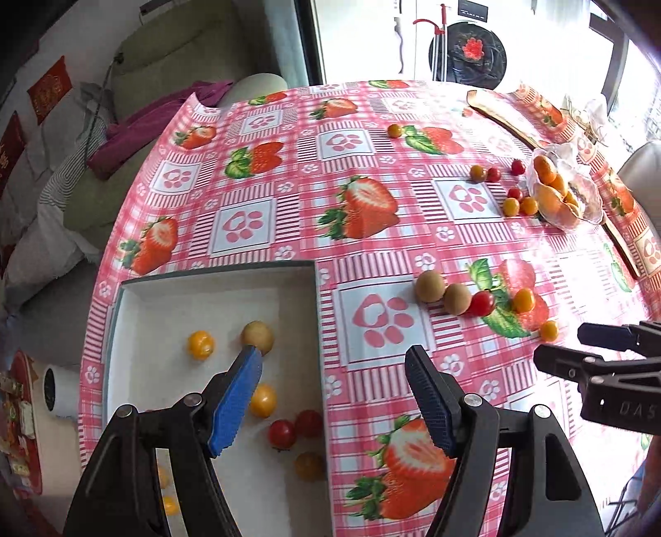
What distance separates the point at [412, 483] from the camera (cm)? 13.9 centimeters
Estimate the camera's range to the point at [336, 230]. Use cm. 24.3 centimeters
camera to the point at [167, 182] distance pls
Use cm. 30.1 centimeters
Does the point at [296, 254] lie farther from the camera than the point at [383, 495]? yes
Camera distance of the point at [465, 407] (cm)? 6.8 centimeters
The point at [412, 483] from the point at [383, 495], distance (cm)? 2.2 centimeters
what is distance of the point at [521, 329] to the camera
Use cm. 18.0 centimeters
